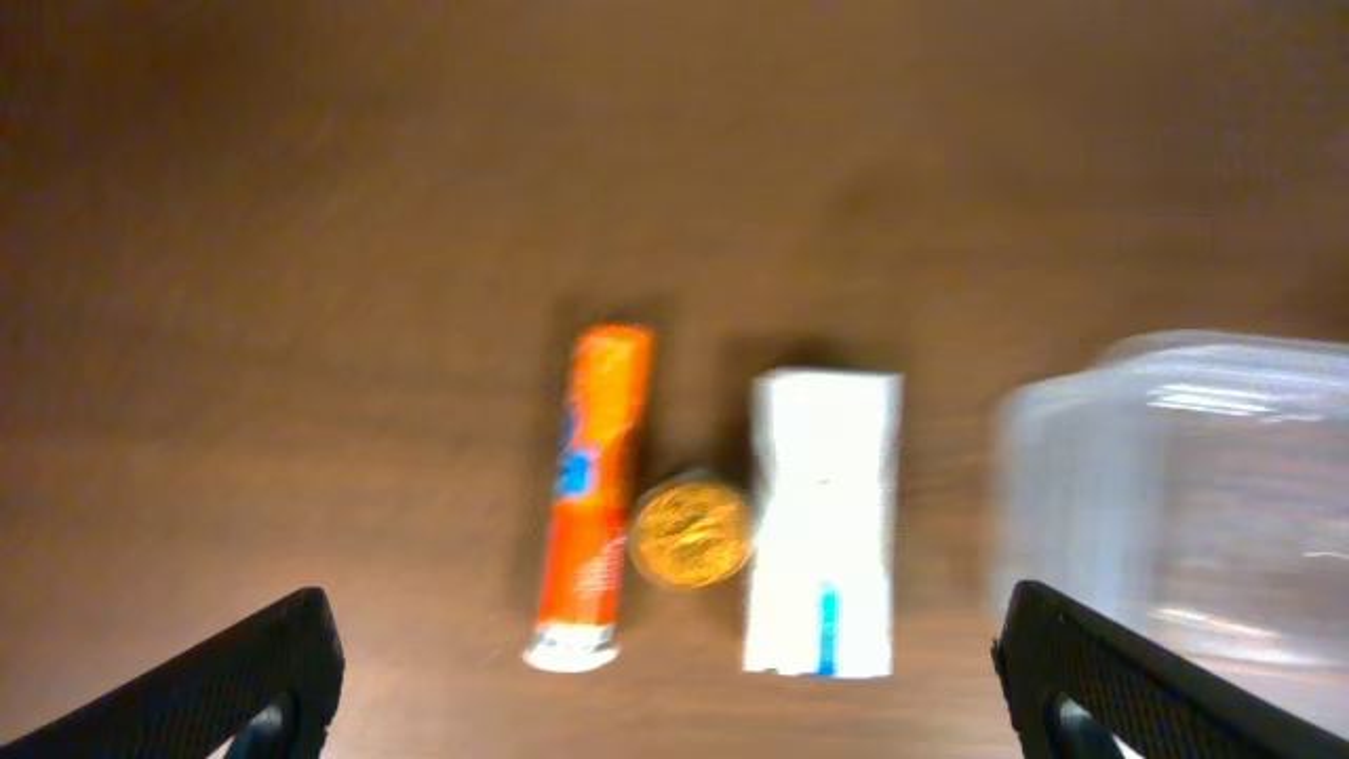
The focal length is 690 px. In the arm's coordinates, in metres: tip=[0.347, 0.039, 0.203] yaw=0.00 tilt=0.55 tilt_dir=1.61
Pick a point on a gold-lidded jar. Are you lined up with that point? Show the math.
Gold-lidded jar: pixel (690, 545)
Where the gripper would land: (684, 511)
Gap right in the picture ≈ 0.002 m
Gap up in the picture ≈ -0.013 m
Picture right, in the arm's axes = (cos(yaw), sin(yaw)) = (cos(0.00), sin(0.00)) = (1.000, 0.000)
Picture up, in the arm's axes = (-sin(yaw), cos(yaw)) = (0.000, 1.000)
Move = gap right · picture right + gap up · picture up = 0.002 · (1.000, 0.000) + (-0.013) · (0.000, 1.000) = (0.002, -0.013) m
Target = tip + move = (0.347, 0.039) + (0.002, -0.013) = (0.349, 0.026) m
Distance to move = √(0.002² + (-0.013)²) = 0.013 m
Lined up (within 0.02 m)? 0.013 < 0.02, so yes
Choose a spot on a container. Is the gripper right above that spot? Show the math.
Container: pixel (1172, 452)
Where the gripper would land: (684, 511)
Gap right in the picture ≈ 0.222 m
Gap up in the picture ≈ 0.025 m
Picture right, in the arm's axes = (cos(yaw), sin(yaw)) = (cos(0.00), sin(0.00)) = (1.000, 0.000)
Picture up, in the arm's axes = (-sin(yaw), cos(yaw)) = (0.000, 1.000)
Move = gap right · picture right + gap up · picture up = 0.222 · (1.000, 0.000) + 0.025 · (0.000, 1.000) = (0.222, 0.025) m
Target = tip + move = (0.347, 0.039) + (0.222, 0.025) = (0.569, 0.064) m
Distance to move = √(0.222² + 0.025²) = 0.223 m
Lined up (within 0.02 m)? 0.223 ≥ 0.02, so no
